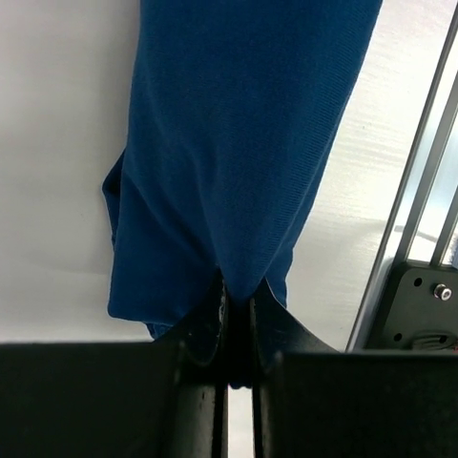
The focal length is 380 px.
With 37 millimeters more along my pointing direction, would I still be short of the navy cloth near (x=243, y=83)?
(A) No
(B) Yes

A

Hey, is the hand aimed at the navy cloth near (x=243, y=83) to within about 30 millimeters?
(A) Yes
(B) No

B

